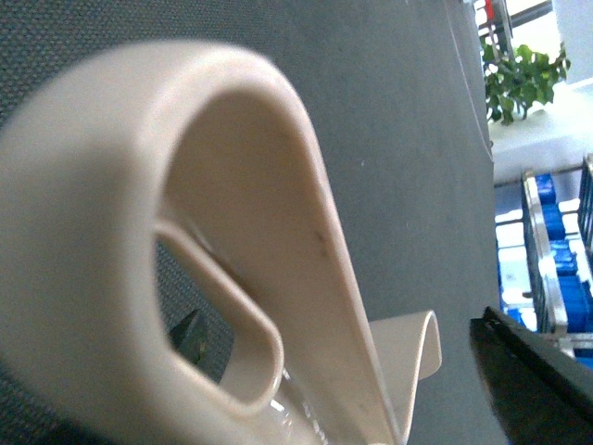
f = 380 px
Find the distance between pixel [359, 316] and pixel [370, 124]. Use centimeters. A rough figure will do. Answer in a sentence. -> From pixel [359, 316] to pixel [370, 124] it is 29 centimeters.
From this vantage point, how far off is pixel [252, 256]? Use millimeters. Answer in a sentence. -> Pixel [252, 256] has a depth from the camera of 85 millimeters.
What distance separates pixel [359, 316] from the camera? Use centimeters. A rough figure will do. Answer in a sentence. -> The estimated depth of pixel [359, 316] from the camera is 9 centimeters.
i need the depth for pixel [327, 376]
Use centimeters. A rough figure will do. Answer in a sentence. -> The distance from the camera to pixel [327, 376] is 11 centimeters.
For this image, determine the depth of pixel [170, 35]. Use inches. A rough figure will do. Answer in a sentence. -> Pixel [170, 35] is at a depth of 6 inches.
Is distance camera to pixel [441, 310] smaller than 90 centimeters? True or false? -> true
